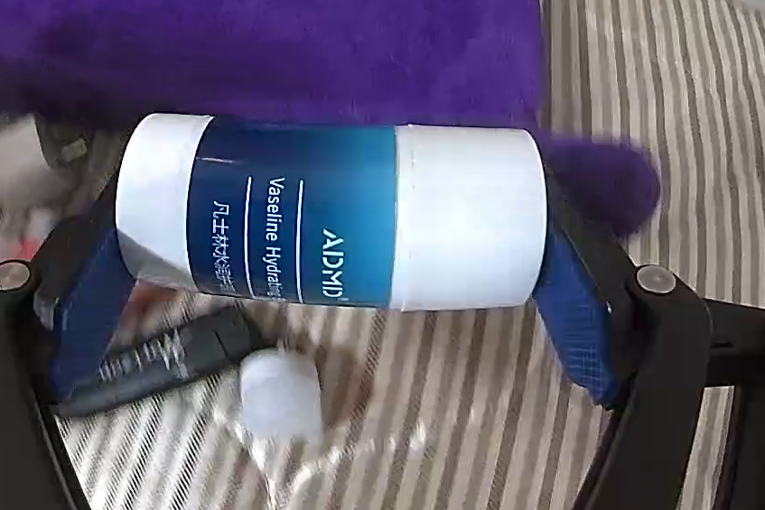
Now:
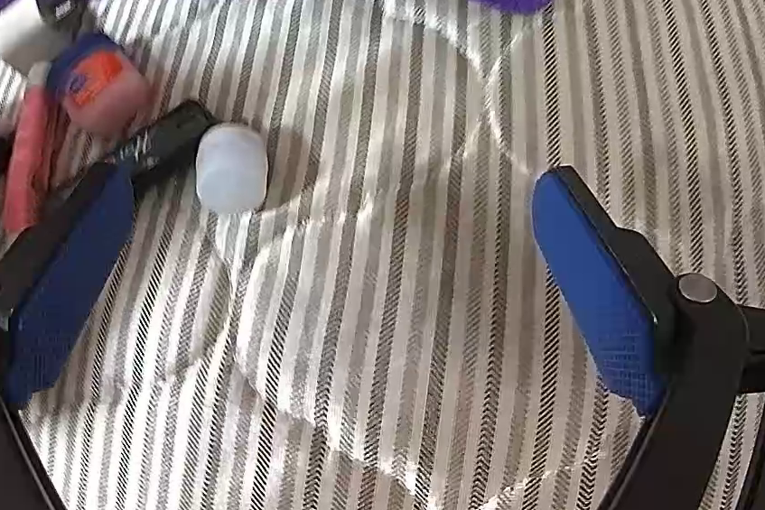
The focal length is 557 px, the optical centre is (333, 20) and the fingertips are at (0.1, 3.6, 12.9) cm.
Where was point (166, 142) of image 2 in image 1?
[202, 353]
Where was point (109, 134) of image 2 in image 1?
[128, 314]
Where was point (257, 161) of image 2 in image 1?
[309, 398]
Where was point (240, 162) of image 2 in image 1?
[291, 400]
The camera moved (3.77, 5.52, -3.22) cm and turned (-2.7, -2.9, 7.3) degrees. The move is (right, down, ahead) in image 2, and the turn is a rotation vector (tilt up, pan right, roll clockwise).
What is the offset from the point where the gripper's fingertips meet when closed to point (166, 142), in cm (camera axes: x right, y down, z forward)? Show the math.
In image 1: (202, 353)
Lens distortion: too large to triangulate
Depth by eye ≈ 18.2 cm
Right of the camera ≈ -5.7 cm
Down from the camera ≈ 4.2 cm
From the fingertips = (right, down, depth) - fingertips = (-5.7, 4.2, 18.2) - (0.1, 3.6, 12.9) = (-5.8, 0.6, 5.3) cm
Between the fingers? no
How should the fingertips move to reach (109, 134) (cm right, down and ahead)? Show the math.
In image 1: (128, 314)
Lens distortion: too large to triangulate
Depth by eye ≈ 20.0 cm
Right of the camera ≈ -8.7 cm
Down from the camera ≈ 4.4 cm
From the fingertips = (right, down, depth) - fingertips = (-8.7, 4.4, 20.0) - (0.1, 3.6, 12.9) = (-8.8, 0.8, 7.1) cm
Between the fingers? no
